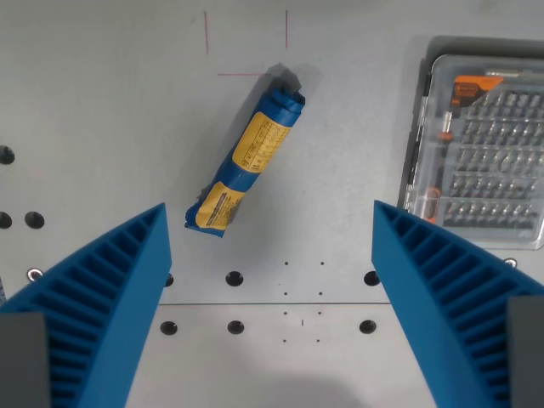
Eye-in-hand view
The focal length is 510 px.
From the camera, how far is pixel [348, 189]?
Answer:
~48.3 cm
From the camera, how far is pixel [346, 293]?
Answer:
~53.5 cm
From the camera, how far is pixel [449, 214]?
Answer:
~48.1 cm
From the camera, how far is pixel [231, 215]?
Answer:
~49.1 cm
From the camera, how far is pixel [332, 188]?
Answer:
~48.1 cm
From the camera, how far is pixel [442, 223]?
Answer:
~48.5 cm
